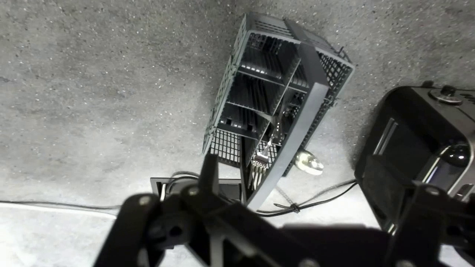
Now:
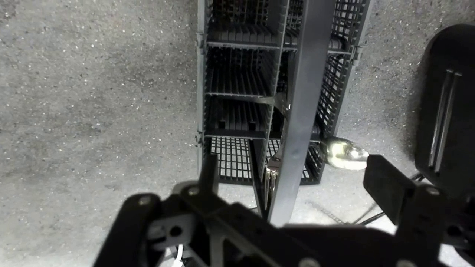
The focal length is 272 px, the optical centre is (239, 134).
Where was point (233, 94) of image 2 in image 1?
[244, 107]
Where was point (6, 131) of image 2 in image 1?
[43, 78]
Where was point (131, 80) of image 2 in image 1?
[161, 65]
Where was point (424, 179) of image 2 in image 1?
[357, 184]
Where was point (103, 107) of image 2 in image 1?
[132, 79]
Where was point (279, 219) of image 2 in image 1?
[258, 199]
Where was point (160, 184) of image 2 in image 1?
[161, 147]
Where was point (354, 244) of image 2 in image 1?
on the gripper
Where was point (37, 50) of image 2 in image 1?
[90, 24]
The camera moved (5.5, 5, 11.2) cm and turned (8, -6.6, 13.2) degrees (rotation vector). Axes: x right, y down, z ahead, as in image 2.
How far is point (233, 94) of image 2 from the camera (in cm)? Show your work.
Match in image 1: (244, 107)
Lens distortion: small
Corrected for the turn = (244, 107) rotated by (-8, 6.6, -13.2) degrees = (273, 141)
Disparity in y = 141 - 94 = 47 px
Pixels from centre = 141 - 134 = 7 px
Depth = (focal length * move down - pixels from centre * move ahead) / disparity = (272 * 5 - 7 * 11.2) / 47 = (1360 - 78.4) / 47 = 1281.6 / 47 = 27.3 cm
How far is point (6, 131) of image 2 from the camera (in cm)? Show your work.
Match in image 1: (43, 78)
Lens distortion: small
Corrected for the turn = (43, 78) rotated by (-8, 6.6, -13.2) degrees = (85, 158)
Disparity in x = 85 - 6 = 79 px
Pixels from centre = 85 - 239 = -154 px
Depth = (focal length * move right - pixels from centre * move ahead) / disparity = (272 * 5.5 - (-154) * 11.2) / 79 = (1496 - (-1724.8)) / 79 = 3220.8 / 79 = 40.8 cm
